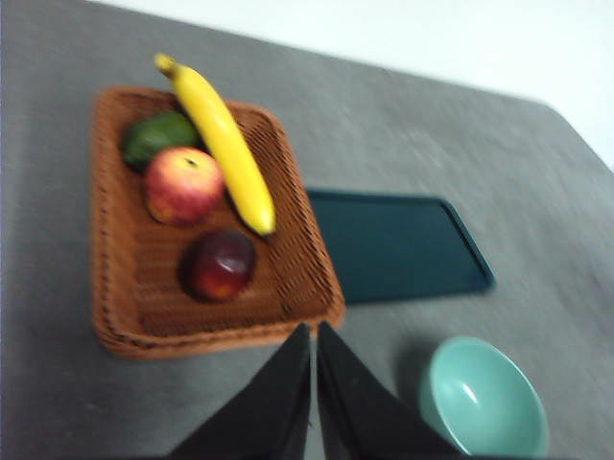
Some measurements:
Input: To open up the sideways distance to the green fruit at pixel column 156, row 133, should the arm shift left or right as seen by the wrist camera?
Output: right
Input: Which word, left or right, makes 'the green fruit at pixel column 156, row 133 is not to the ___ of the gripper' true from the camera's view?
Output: right
